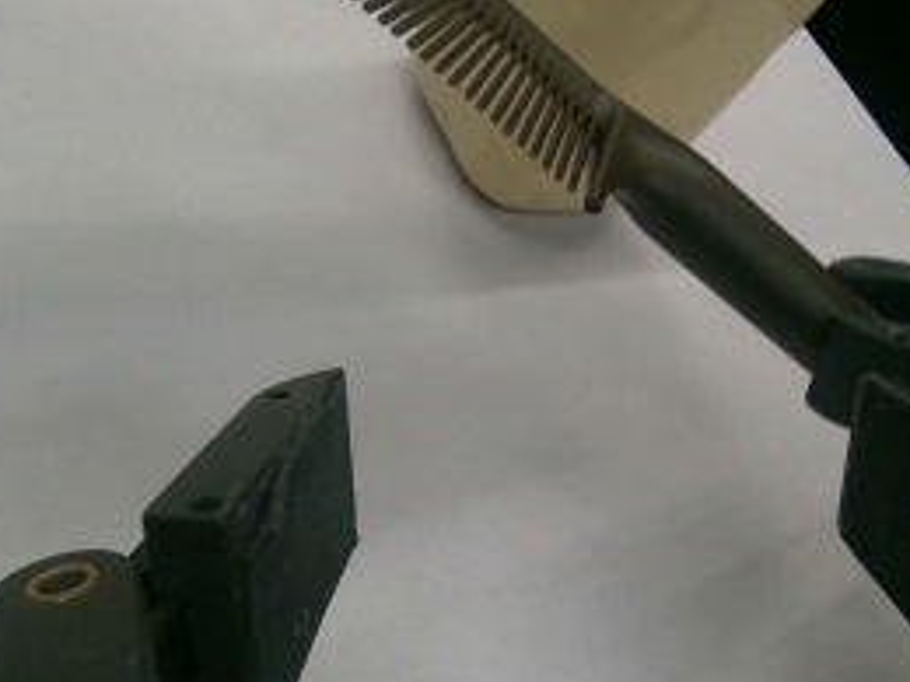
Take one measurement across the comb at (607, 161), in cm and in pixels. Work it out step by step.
True size: about 1.8 cm
Opposite edges: (584, 191), (642, 120)
Apparent size = sqrt((642 - 584)^2 + (191 - 120)^2) = 92 px
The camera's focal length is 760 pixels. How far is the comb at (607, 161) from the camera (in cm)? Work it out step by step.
Distance from the camera = focal length * true size / apparent size = 760 * 1.8 / 92 = 14.9 cm
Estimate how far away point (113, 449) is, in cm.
16.4
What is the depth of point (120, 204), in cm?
19.4
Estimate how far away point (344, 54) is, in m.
0.271
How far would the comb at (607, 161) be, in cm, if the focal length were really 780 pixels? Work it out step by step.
Distance from the camera = focal length * true size / apparent size = 780 * 1.8 / 92 = 15.3 cm
